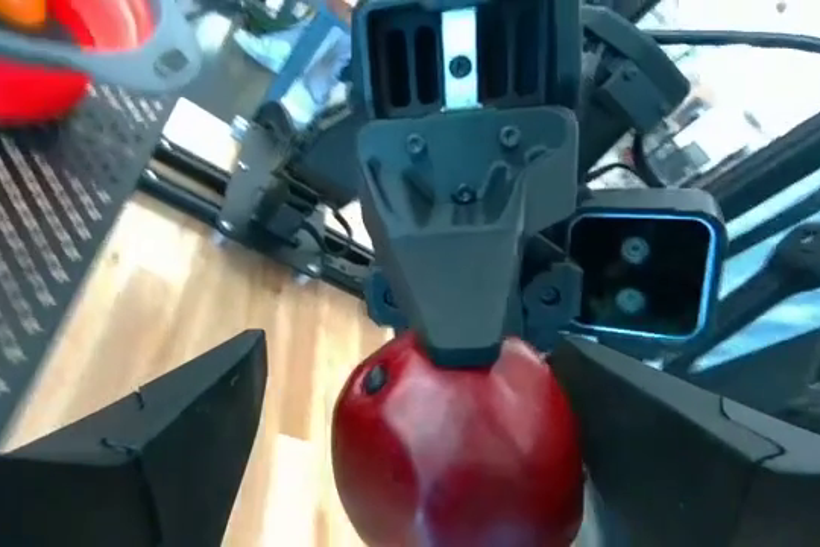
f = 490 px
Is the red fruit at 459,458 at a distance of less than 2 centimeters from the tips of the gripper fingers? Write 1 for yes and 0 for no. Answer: 0
